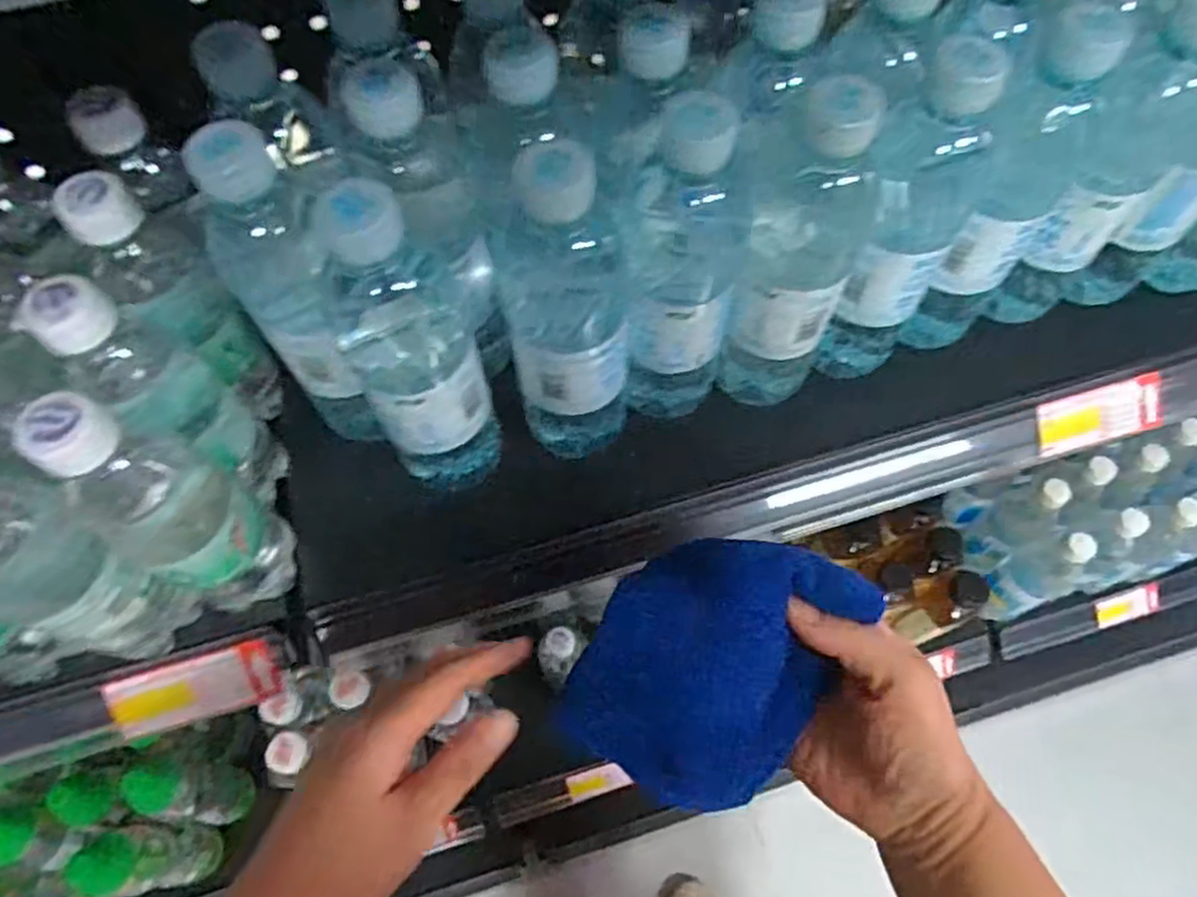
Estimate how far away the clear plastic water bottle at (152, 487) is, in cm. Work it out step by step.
Opposite edges: (13, 422), (295, 578)
True size ≈ 16.1 cm
Apparent size = √((295 − 13)² + (578 − 422)²) = 322 px
Focal length ≈ 750 px
Distance from the camera = focal length × true size / apparent size = 750 × 16.1 / 322 = 37.5 cm
